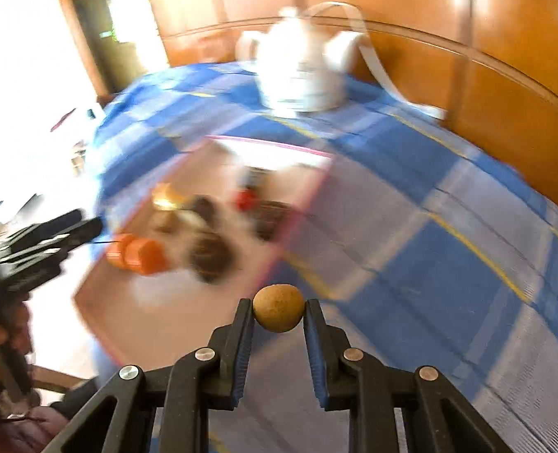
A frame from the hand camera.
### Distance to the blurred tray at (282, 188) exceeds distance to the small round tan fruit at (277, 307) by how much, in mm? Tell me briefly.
Estimated 193 millimetres.

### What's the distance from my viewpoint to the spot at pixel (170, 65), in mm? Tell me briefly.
Roughly 1225 millimetres.

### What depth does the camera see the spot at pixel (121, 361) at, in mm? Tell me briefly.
Its depth is about 171 millimetres.

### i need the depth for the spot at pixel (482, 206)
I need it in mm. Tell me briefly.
Somewhere near 250 millimetres.

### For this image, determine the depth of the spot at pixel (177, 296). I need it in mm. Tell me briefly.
I'd say 231 millimetres.

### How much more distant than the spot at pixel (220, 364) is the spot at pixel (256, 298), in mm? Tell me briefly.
Estimated 42 millimetres.

